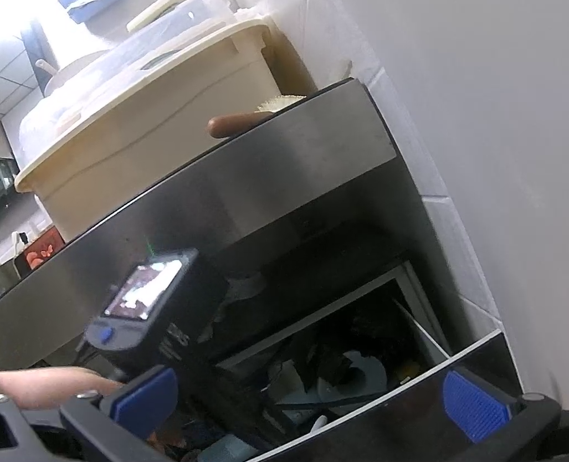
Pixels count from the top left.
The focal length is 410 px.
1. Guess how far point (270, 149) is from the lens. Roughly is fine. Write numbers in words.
Twelve inches.
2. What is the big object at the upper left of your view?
It is a large beige plastic tub.
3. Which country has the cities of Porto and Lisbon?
Portugal
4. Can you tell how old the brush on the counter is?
No, I can't tell the brush's age from this photo.
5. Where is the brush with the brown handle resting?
The brush is on the metal counter, next to the plastic tub.
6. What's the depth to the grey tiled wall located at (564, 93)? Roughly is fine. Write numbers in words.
Four inches.
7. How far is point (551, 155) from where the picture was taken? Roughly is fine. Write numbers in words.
Five inches.
